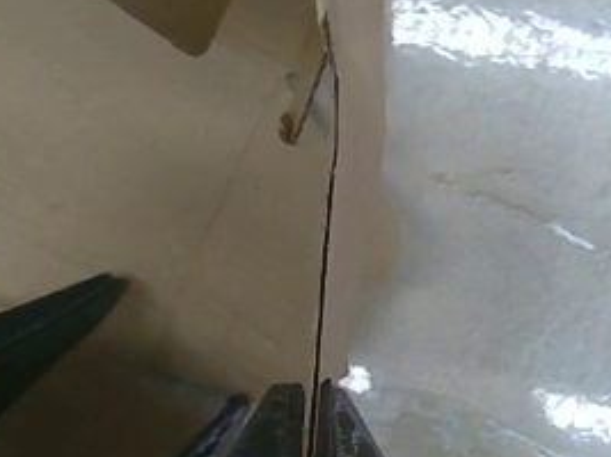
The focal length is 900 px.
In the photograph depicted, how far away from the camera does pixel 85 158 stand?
0.244m

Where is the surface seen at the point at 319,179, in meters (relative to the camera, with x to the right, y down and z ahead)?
(0.004, -0.012, 0.236)

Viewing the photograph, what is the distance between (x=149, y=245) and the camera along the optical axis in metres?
0.244

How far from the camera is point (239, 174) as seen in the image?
9.42 inches

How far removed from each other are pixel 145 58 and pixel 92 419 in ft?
0.331

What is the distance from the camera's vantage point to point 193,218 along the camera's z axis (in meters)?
0.242

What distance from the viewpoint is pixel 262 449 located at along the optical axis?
4.27 inches

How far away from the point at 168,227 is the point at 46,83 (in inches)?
1.96

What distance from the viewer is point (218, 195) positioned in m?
0.241

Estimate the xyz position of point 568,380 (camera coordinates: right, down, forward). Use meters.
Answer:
(0.069, 0.040, 0.234)

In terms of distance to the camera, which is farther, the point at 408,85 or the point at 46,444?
the point at 46,444

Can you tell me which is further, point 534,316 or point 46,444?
point 46,444

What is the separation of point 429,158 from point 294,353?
63 mm

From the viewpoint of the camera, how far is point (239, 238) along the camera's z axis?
9.49 inches

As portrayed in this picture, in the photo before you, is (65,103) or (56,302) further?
(65,103)

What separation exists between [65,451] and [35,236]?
6.2cm

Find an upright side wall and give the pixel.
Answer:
[348,119]

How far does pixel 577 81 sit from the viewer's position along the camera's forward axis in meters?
0.226
